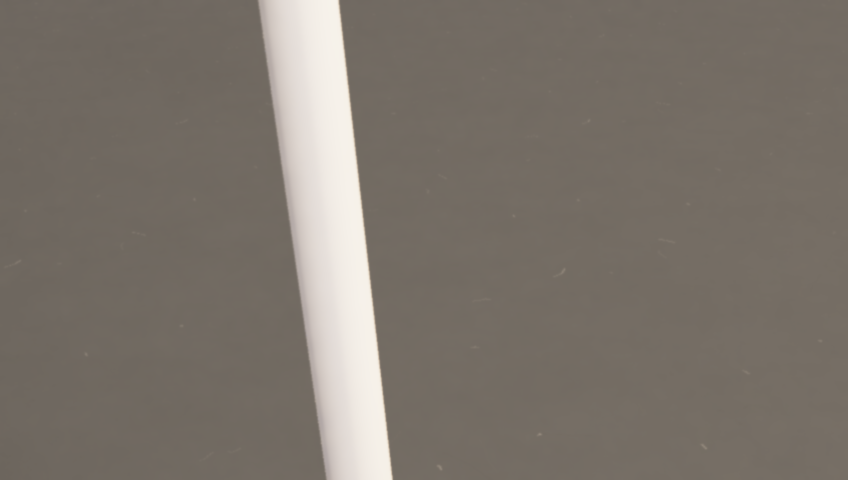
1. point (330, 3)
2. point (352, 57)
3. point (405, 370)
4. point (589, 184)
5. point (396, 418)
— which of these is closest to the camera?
point (330, 3)

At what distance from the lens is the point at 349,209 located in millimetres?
227

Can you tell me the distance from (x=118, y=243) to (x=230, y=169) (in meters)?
0.188

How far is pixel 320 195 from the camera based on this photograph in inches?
8.80

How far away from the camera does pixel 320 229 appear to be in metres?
0.227

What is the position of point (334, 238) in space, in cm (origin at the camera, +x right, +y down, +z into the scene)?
(-1.4, 0.0, 22.8)

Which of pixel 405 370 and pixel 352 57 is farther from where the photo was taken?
pixel 352 57

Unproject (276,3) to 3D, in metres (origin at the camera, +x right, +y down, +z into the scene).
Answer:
(-0.022, -0.035, 0.208)

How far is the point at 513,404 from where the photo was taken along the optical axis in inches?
30.01

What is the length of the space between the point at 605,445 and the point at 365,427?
48.3cm

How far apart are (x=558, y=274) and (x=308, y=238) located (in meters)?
0.721

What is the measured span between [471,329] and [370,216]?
23.3 cm

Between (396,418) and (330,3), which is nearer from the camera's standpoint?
(330,3)

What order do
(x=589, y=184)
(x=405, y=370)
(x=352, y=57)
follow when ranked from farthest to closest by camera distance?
(x=352, y=57), (x=589, y=184), (x=405, y=370)

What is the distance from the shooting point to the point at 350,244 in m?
0.230

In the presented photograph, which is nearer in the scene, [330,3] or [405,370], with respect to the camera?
[330,3]

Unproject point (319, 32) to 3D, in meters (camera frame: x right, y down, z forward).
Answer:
(-0.015, -0.031, 0.211)

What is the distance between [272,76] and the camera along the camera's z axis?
21.6 cm

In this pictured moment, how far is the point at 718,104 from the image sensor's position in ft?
4.400

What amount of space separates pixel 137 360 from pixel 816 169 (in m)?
0.582

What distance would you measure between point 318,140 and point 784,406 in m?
0.576

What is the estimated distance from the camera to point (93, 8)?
197.5 cm

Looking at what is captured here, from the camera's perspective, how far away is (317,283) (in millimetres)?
232
